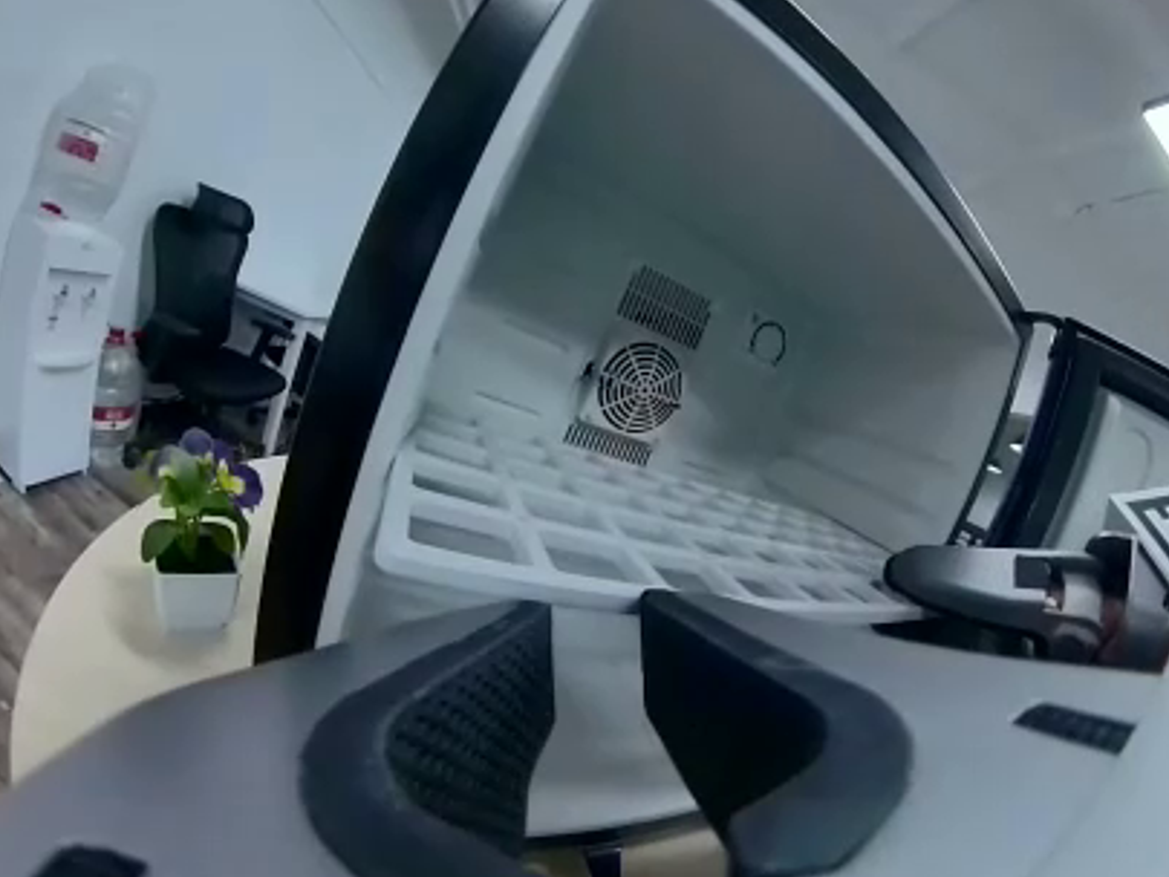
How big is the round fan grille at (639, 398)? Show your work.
Real span ≈ 8.3 cm
Edges: (639, 341), (639, 434)
Apparent span = 434 - 341 = 93 px
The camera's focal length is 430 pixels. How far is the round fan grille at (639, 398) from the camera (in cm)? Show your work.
Depth = focal length × real span / apparent span = 430 × 8.3 / 93 = 38.4 cm
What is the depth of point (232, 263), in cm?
164.4
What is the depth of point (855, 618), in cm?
14.5
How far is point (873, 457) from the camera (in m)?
0.338
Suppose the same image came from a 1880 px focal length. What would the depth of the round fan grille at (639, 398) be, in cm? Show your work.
Depth = focal length × real span / apparent span = 1880 × 8.3 / 93 = 167.8 cm
